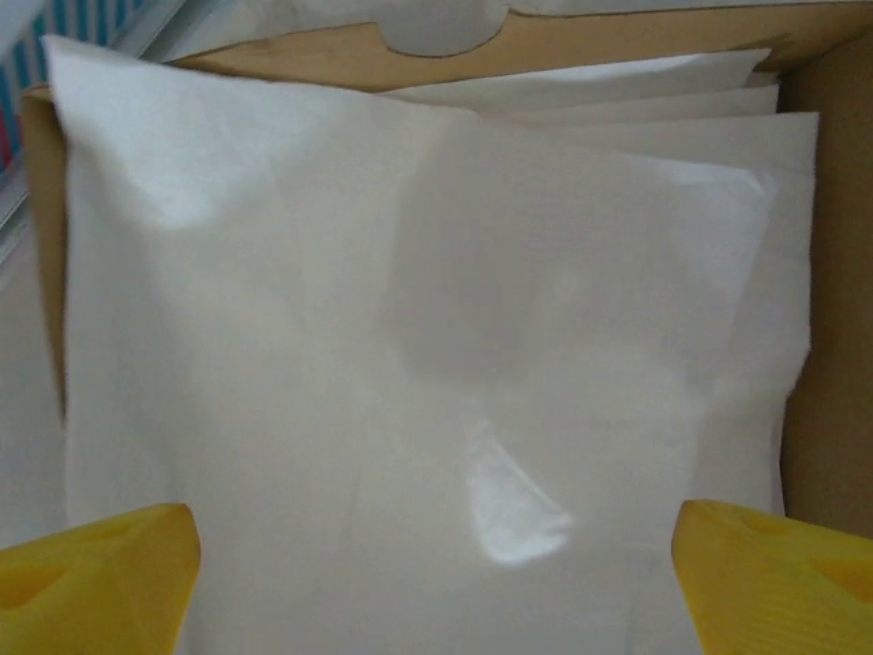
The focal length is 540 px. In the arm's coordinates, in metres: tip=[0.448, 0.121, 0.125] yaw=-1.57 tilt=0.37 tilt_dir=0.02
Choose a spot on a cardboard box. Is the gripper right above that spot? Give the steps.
Cardboard box: at (820, 41)
Going straight down, the gripper lands at: (433, 424)
Error right in the picture ~ 0.098 m
Error up in the picture ~ 0.103 m
Picture right, in the arm's axes = (cos(yaw), sin(yaw)) = (cos(-1.57), sin(-1.57)) = (0.001, -1.000)
Picture up, in the arm's axes = (-sin(yaw), cos(yaw)) = (1.000, 0.001)
Move = error right * picture right + error up * picture up = 0.098 * (0.001, -1.000) + 0.103 * (1.000, 0.001) = (0.103, -0.098) m
Target = tip + move = (0.448, 0.121) + (0.103, -0.098) = (0.551, 0.023) m
Distance to move = sqrt(0.103**2 + (-0.098)**2) = 0.142 m
Lined up (within 0.02 m)? 0.142 >= 0.02, so no
